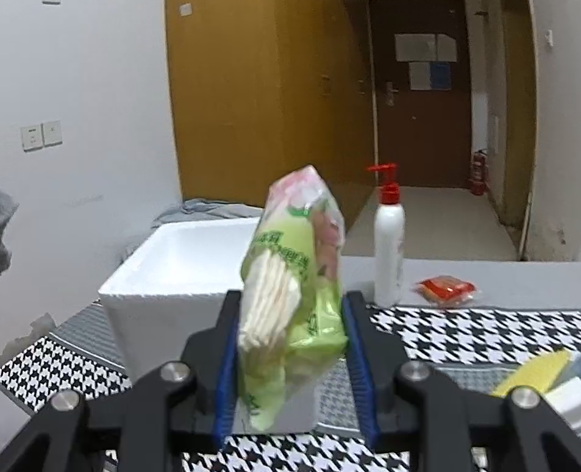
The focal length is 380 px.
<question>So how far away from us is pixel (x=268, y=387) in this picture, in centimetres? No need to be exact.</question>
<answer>10 centimetres</answer>
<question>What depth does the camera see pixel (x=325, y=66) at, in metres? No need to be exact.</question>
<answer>2.05 metres</answer>
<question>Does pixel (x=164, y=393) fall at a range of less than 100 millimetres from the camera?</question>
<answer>Yes</answer>
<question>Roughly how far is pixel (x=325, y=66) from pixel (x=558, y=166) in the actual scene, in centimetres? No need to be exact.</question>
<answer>142 centimetres</answer>
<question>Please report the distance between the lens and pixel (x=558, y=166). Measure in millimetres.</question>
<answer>1442 millimetres</answer>
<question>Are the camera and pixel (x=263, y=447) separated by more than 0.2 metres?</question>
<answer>Yes</answer>
